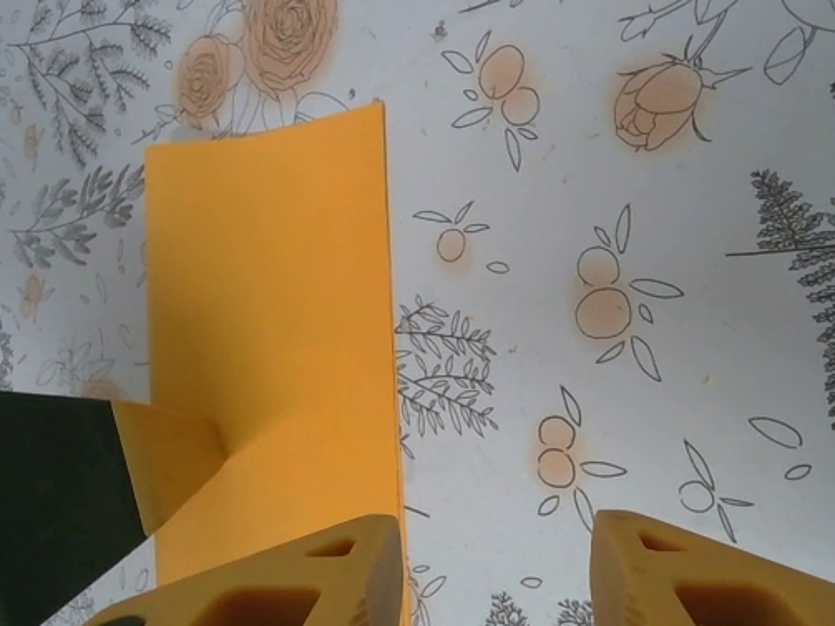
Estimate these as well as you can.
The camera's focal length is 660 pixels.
Prompt: Gripper needs to go left or right to reach the orange paper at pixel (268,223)?
Response: For alignment with the orange paper, the direction of travel is left.

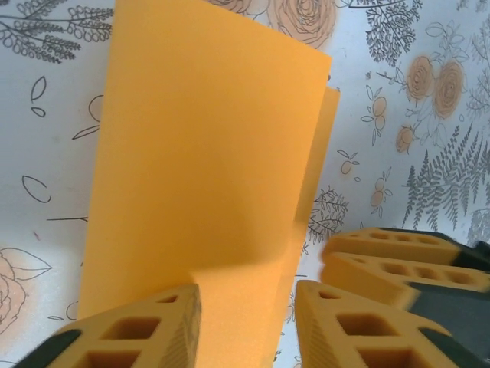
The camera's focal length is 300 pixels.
Prompt: Gripper needs to go left or right to reach the orange paper at pixel (213,97)?
Response: For alignment with the orange paper at pixel (213,97), the direction of travel is left.

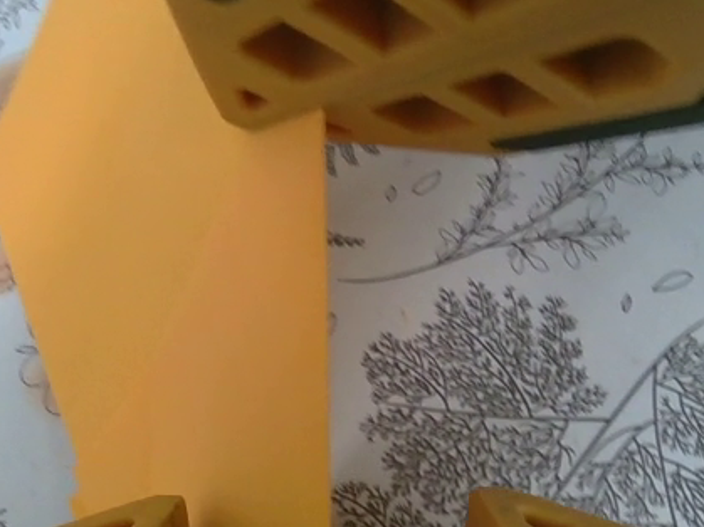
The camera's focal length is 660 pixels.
Prompt: Gripper needs to go left or right to reach the orange paper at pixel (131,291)?
Response: For alignment with the orange paper, the direction of travel is left.

